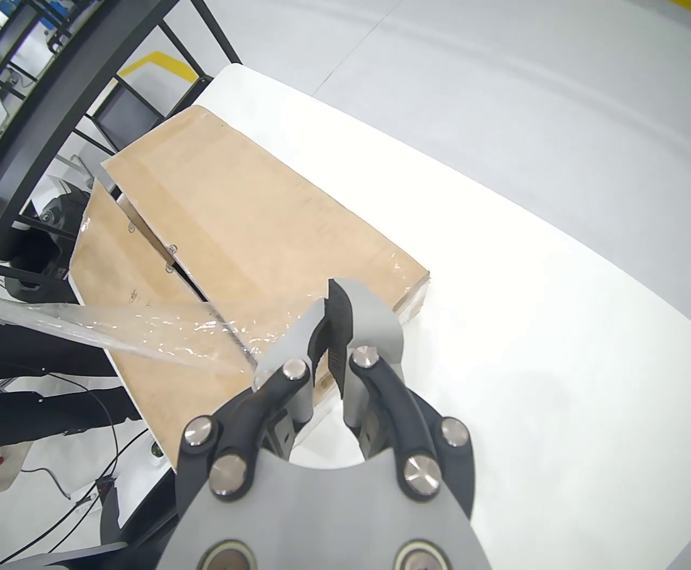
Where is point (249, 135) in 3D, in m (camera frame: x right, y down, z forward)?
(-0.165, -0.273, 0.475)

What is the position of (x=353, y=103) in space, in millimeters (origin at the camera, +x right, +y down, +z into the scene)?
(71, -805, 1140)

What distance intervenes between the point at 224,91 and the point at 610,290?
0.723m

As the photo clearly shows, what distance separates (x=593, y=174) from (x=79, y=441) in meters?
2.311

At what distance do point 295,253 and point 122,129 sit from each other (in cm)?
190.7

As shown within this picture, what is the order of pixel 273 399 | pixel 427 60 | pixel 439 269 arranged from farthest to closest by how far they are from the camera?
1. pixel 427 60
2. pixel 439 269
3. pixel 273 399

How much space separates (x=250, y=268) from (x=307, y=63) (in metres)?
1.544

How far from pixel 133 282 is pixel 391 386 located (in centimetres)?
25.0

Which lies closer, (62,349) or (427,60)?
(62,349)

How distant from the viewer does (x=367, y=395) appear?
3.03 inches

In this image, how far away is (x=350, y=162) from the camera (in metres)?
0.397

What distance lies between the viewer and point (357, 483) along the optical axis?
2.23 inches

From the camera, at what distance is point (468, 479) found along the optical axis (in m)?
0.061

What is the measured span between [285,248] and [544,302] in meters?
0.289

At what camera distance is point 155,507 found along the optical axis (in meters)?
0.537

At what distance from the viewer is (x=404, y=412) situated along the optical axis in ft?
0.230

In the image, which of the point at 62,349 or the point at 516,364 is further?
the point at 62,349

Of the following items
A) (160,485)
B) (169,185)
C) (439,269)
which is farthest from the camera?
(160,485)

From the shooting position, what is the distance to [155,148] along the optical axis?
25.2 cm

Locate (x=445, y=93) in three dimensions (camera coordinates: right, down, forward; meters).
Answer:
(0.456, -0.802, 1.049)

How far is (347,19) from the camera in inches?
50.20

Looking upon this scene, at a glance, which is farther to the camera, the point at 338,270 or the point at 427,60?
the point at 427,60

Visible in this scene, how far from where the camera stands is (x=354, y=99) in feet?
3.753
